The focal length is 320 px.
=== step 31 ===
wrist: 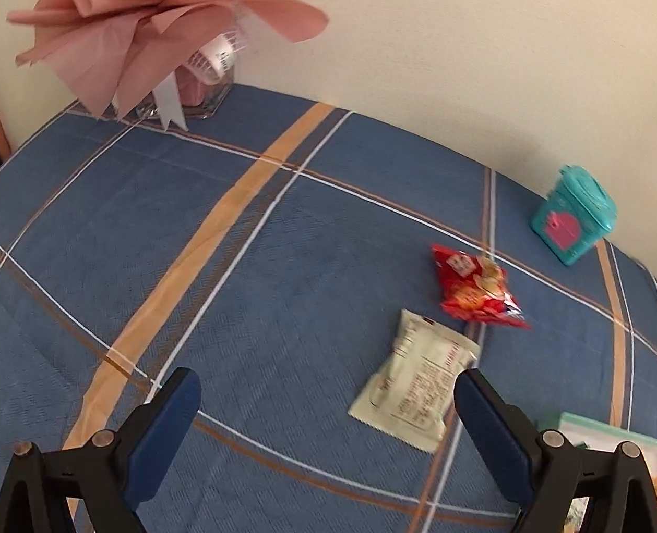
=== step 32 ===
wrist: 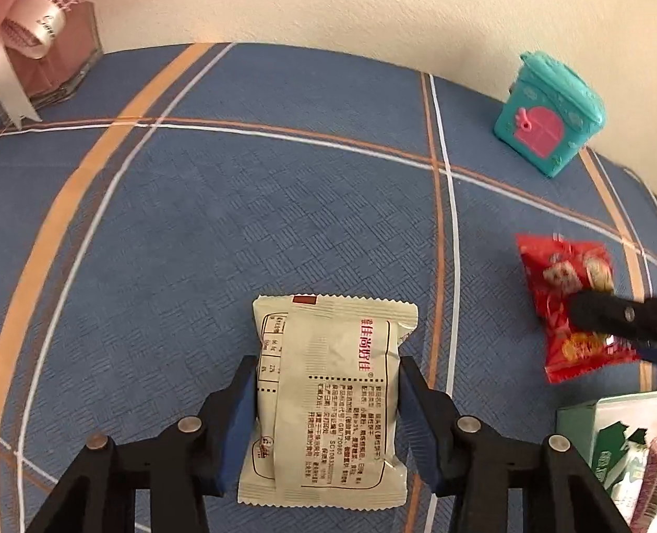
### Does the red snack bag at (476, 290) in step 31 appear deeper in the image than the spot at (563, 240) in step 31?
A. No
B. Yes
A

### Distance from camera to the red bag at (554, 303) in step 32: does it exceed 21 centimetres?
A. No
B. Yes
A

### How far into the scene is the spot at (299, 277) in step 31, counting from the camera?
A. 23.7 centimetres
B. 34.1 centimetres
A

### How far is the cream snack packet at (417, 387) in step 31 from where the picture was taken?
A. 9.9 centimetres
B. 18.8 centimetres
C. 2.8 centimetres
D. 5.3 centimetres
B

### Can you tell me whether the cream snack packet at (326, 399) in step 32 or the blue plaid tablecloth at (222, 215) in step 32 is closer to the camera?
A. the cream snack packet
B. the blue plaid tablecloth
A

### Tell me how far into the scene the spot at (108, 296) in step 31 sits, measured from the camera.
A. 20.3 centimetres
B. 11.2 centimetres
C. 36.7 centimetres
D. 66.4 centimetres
A

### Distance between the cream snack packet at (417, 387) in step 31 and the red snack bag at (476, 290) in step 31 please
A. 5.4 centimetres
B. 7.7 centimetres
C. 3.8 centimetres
B

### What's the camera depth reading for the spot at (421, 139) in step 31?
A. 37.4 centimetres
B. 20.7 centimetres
A

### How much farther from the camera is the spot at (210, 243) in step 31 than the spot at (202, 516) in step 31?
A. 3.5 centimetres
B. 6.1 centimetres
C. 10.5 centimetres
C

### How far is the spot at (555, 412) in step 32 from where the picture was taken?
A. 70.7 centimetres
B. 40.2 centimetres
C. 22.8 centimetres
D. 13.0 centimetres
D

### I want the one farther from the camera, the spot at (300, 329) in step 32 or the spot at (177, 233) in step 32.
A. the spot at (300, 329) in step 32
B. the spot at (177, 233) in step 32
B

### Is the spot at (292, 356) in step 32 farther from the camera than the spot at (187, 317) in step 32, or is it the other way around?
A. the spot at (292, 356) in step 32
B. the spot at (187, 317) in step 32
B

